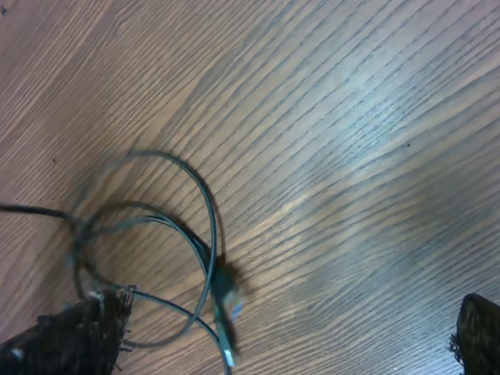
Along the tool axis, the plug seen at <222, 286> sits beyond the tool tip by one hundred forty-four millimetres.
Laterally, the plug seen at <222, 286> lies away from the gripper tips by sixty-one millimetres to the left.
